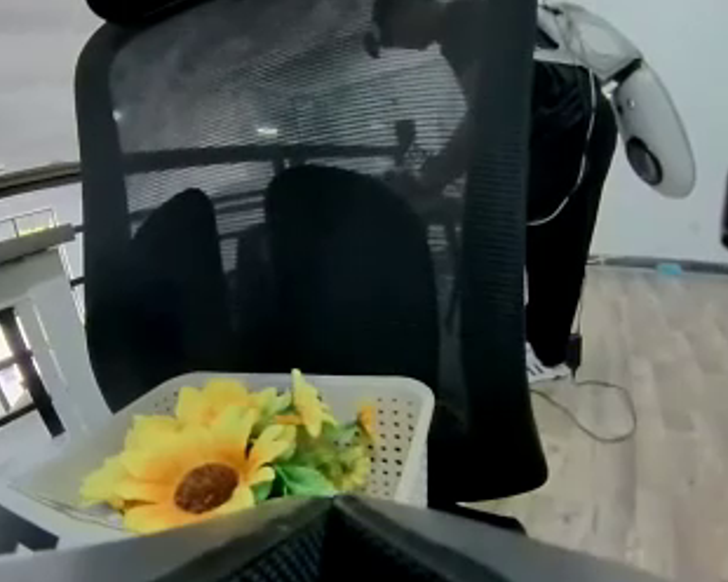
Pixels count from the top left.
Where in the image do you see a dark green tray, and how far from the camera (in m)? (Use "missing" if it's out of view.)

missing

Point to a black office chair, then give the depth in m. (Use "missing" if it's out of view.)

285,134, 0.27m

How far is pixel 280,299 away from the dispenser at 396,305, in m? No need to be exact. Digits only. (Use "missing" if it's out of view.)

missing

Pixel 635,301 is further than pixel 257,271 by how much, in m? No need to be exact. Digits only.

1.47

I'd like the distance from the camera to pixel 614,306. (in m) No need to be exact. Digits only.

1.73

